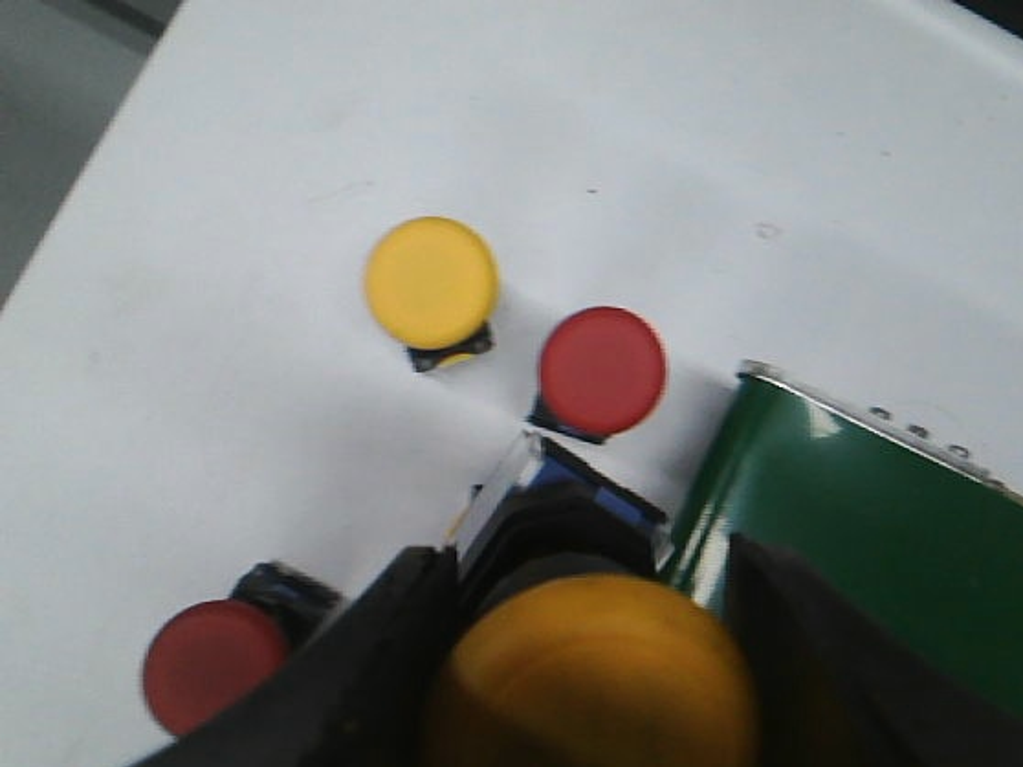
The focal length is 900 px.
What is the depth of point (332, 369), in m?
0.326
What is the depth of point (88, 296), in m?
0.318
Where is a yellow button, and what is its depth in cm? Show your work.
Position in the image: (429, 270)
Opposite edges: (385, 235), (477, 327)
Apparent size = √((477 − 385)² + (327 − 235)²) = 130 px
Real size ≈ 3.7 cm
Depth = focal length × real size ÷ apparent size = 900 × 3.7 ÷ 130 = 25.6 cm
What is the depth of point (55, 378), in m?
0.315
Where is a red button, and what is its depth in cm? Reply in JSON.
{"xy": [222, 646], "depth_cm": 24.4}
